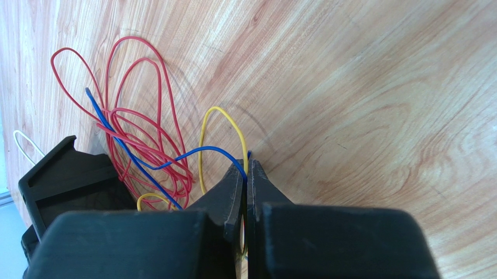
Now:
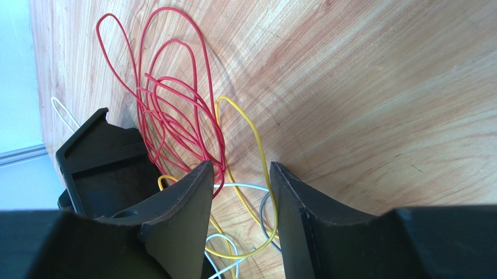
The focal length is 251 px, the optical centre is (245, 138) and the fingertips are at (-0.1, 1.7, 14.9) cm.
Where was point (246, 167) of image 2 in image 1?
[211, 172]
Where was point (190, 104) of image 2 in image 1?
[153, 124]
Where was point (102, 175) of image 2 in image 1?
[71, 201]
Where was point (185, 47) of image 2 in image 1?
[145, 70]
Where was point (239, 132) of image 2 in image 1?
[198, 142]
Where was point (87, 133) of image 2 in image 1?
[53, 161]
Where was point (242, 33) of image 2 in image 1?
[192, 52]
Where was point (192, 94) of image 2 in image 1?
[154, 113]
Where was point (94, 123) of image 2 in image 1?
[61, 150]
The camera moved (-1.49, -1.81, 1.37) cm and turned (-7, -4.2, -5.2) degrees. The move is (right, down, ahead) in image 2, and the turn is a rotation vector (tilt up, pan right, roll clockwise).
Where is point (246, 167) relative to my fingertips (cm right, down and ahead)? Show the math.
In image 1: (211, 172)
Lens distortion: small
Corrected for the turn = (211, 172) rotated by (7, 4.2, 5.2) degrees = (228, 139)
Parallax in y = 139 - 167 = -28 px
Pixels from centre = 139 - 138 = 1 px
Depth = (focal length * move down - pixels from centre * move ahead) / parallax = (251 * (-1.81) - 1 * 1.37) / (-28) = (-454.31 - 1.37) / (-28) = -455.68 / (-28) = 16.3 cm
Right of the camera = (x - centre x) * depth / focal length = (246 - 245) * 16.3 / 251 = 0.1 cm
Down from the camera = (y - centre y) * depth / focal length = (167 - 138) * 16.3 / 251 = 1.9 cm
From the fingertips = (right, down, depth) - fingertips = (0.1, 1.9, 16.3) - (-0.1, 1.7, 14.9) = (0.2, 0.2, 1.4) cm
Would the fingertips close on that exact spot? maybe
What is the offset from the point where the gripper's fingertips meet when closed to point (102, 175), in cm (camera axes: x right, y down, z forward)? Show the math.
In image 1: (71, 201)
Lens distortion: small
Corrected for the turn = (71, 201) rotated by (7, 4.2, 5.2) degrees = (97, 153)
Parallax in y = 153 - 175 = -22 px
Pixels from centre = 153 - 138 = 15 px
Depth = (focal length * move down - pixels from centre * move ahead) / parallax = (251 * (-1.81) - 15 * 1.37) / (-22) = (-454.31 - 20.55) / (-22) = -474.86 / (-22) = 21.6 cm
Right of the camera = (x - centre x) * depth / focal length = (102 - 245) * 21.6 / 251 = -12.3 cm
Down from the camera = (y - centre y) * depth / focal length = (175 - 138) * 21.6 / 251 = 3.2 cm
From the fingertips = (right, down, depth) - fingertips = (-12.3, 3.2, 21.6) - (-0.1, 1.7, 14.9) = (-12.2, 1.5, 6.7) cm
Would the fingertips close on that exact spot? no
